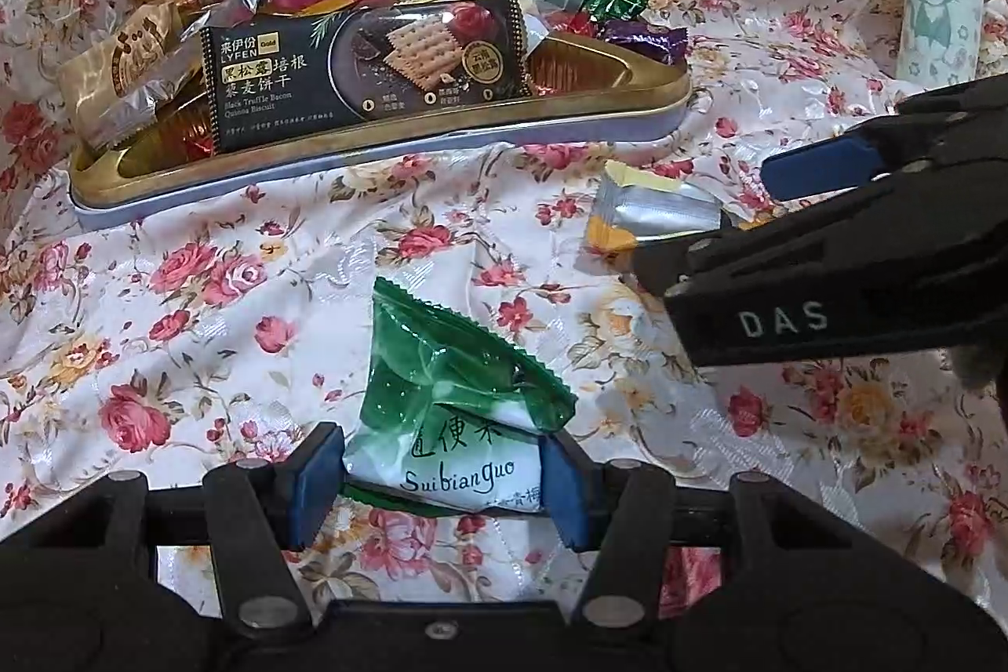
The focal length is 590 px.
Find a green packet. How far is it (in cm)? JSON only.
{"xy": [457, 409], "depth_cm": 13.7}
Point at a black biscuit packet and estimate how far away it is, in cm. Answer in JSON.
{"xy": [282, 77], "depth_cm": 21.9}
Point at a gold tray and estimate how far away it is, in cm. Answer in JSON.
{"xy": [592, 77], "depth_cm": 23.6}
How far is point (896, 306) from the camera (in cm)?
8.0
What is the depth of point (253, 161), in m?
0.22
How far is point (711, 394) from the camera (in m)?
0.17
